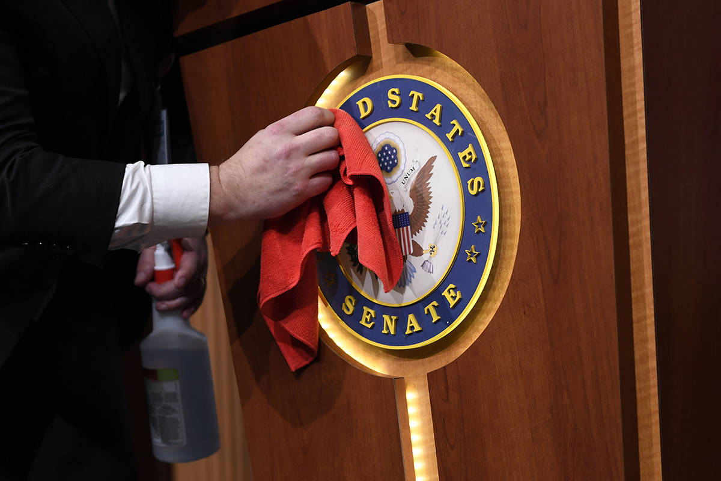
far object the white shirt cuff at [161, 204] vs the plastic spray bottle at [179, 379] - The plastic spray bottle.
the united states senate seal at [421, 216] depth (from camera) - 98.6 centimetres.
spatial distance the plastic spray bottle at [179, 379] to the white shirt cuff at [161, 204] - 29.9 centimetres.
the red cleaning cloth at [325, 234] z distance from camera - 99.4 centimetres.
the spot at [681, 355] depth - 90.9 centimetres.
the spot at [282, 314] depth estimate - 104.2 centimetres.
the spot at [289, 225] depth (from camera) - 100.7 centimetres.
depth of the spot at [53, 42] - 99.6 centimetres.
